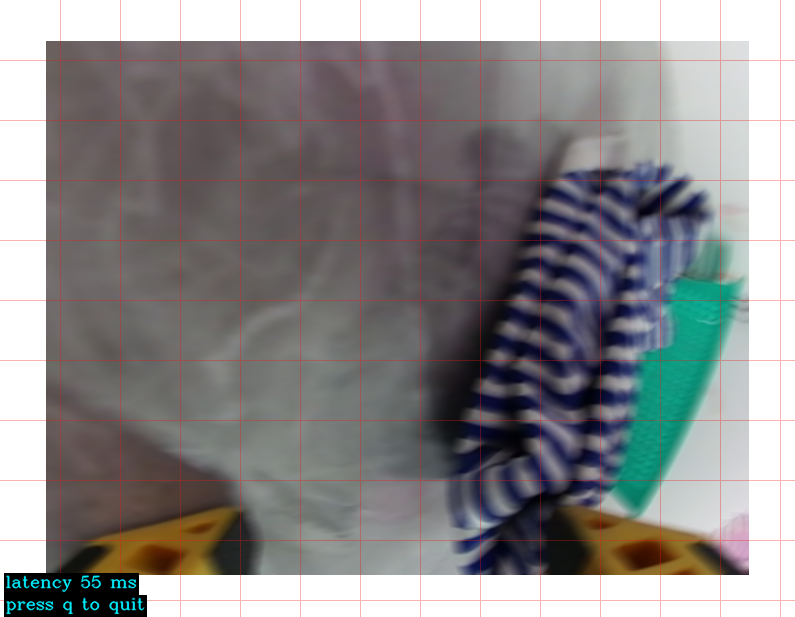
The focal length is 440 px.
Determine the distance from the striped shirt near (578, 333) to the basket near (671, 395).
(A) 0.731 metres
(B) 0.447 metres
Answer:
(B) 0.447 metres
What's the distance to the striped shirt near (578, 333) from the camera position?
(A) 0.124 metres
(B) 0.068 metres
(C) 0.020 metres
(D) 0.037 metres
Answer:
(A) 0.124 metres
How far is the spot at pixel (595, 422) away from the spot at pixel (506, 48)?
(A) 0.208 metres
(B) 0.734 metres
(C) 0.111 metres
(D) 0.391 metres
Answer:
(C) 0.111 metres
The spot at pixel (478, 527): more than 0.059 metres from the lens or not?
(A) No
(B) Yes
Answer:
(B) Yes
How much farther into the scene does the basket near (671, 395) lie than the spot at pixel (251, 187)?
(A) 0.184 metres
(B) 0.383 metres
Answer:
(B) 0.383 metres
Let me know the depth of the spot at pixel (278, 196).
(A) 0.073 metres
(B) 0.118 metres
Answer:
(A) 0.073 metres
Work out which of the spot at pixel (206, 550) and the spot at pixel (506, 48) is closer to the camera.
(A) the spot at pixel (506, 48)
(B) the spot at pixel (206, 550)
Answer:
(B) the spot at pixel (206, 550)
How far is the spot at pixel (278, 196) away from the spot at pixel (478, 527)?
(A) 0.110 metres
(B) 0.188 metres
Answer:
(A) 0.110 metres
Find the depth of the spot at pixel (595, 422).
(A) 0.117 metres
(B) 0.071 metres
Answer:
(A) 0.117 metres
